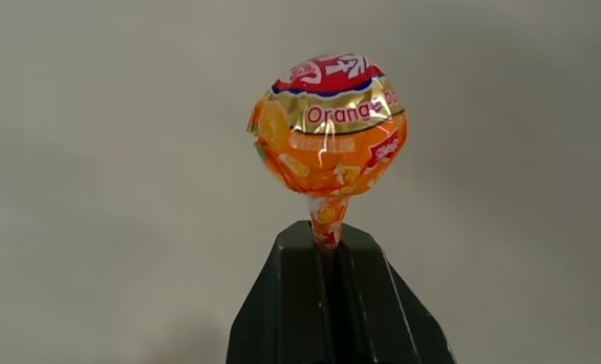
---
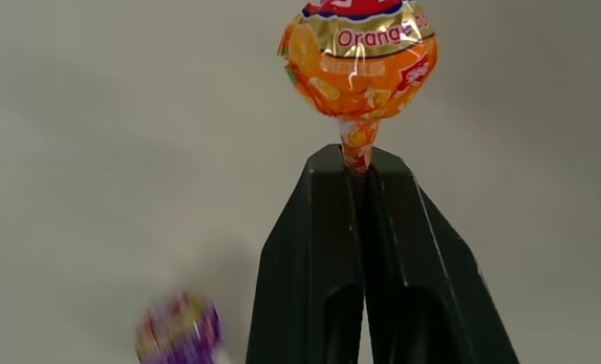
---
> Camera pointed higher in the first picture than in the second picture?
Yes.
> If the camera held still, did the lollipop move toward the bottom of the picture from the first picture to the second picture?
No.
